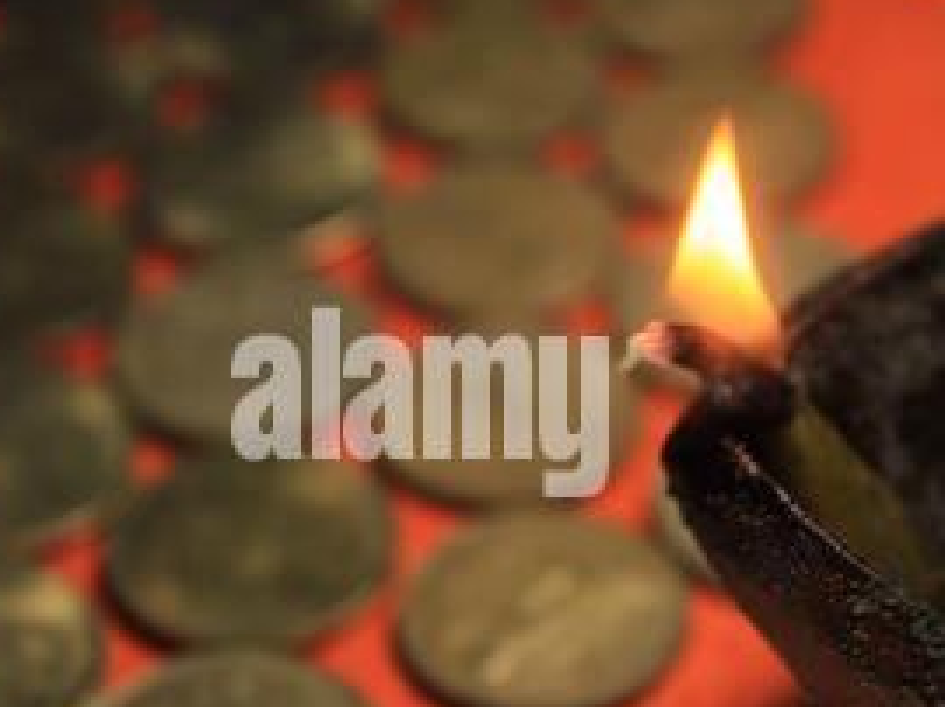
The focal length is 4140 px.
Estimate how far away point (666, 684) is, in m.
0.336
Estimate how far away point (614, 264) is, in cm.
39.0
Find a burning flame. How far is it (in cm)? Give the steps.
Pixel: (722, 253)
Endpoints: (715, 127), (736, 341)
Size in pixels = √((736 − 715)² + (341 − 127)²) = 215 px
Actual size ≈ 1.5 cm
Distance = focal length × actual size ÷ size in pixels = 4140 × 1.5 ÷ 215 = 28.9 cm
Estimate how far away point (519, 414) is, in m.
0.370
